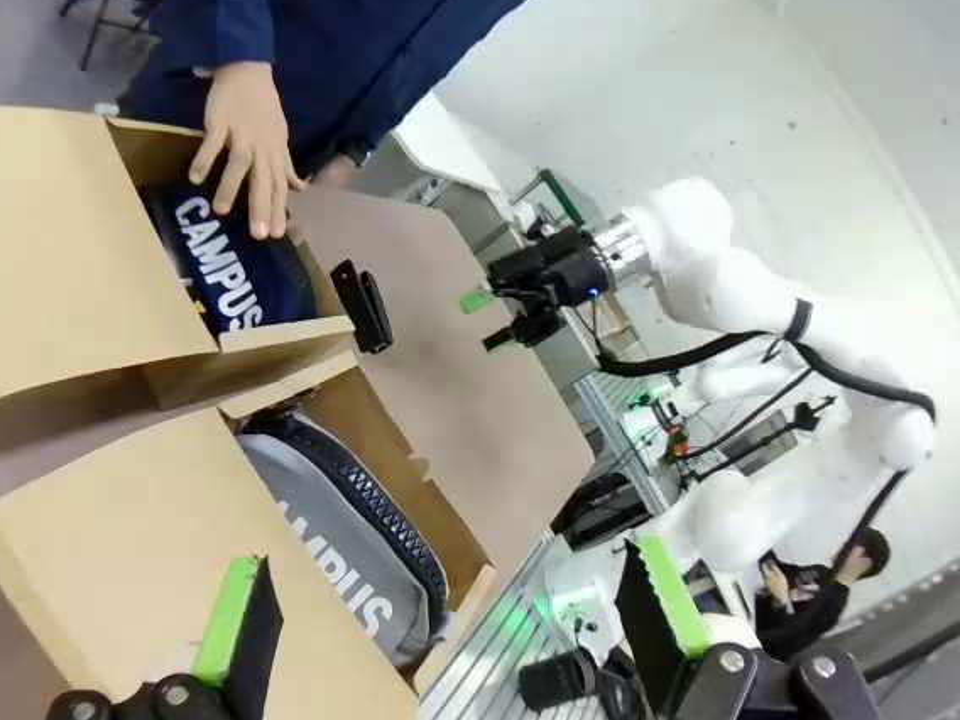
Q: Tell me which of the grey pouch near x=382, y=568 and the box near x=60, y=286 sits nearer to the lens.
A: The box
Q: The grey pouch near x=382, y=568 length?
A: Approx. 19.1 centimetres
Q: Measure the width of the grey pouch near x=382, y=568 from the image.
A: Approx. 6.5 centimetres
